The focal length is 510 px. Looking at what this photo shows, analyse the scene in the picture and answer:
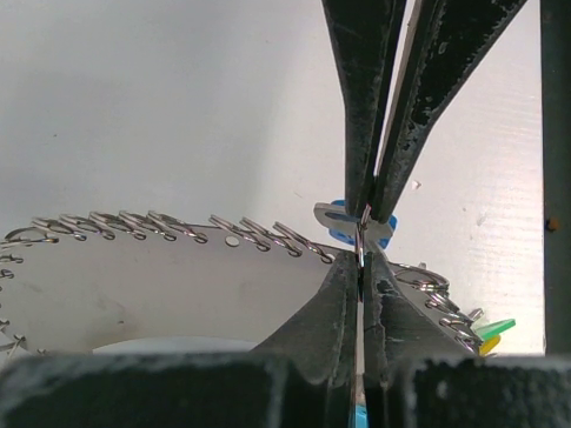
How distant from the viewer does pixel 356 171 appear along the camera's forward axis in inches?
4.98

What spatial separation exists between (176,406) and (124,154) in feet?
0.86

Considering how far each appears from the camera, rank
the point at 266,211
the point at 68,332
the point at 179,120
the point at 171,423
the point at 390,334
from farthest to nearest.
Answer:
the point at 179,120 > the point at 266,211 > the point at 68,332 > the point at 390,334 > the point at 171,423

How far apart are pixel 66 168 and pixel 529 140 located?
0.25 metres

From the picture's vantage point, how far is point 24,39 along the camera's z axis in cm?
30.7

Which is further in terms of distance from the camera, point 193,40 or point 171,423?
point 193,40

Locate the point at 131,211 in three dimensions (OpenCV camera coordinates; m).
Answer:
(-0.075, -0.002, 0.268)

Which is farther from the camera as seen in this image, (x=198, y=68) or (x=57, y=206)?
(x=198, y=68)

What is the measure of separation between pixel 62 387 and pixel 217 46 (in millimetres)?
286

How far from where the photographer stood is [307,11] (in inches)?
12.00

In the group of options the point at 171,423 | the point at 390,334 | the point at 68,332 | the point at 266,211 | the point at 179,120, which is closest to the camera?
the point at 171,423

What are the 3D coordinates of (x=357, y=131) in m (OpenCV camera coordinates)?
(0.017, -0.019, 0.116)

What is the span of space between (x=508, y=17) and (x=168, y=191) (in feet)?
0.69

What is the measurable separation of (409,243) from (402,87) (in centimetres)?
15.7

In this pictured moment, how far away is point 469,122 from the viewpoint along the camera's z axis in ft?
0.90

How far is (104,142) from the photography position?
28.2cm

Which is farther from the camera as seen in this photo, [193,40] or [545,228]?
[193,40]

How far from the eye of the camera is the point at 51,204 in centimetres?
27.2

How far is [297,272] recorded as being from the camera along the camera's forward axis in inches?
6.58

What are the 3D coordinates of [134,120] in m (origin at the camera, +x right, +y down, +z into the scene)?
(-0.079, -0.050, 0.286)

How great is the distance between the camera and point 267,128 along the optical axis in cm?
28.0

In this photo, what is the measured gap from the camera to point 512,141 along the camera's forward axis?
10.60 inches

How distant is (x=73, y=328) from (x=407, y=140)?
15.8cm
